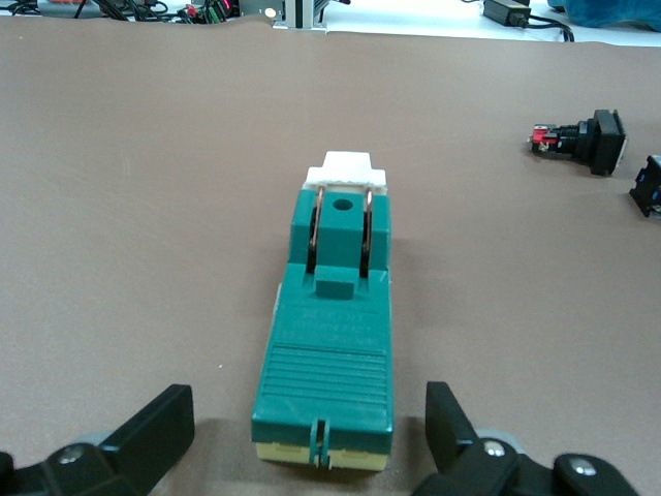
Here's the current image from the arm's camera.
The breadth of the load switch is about 4.3 cm.
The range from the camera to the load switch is 13.9 cm.
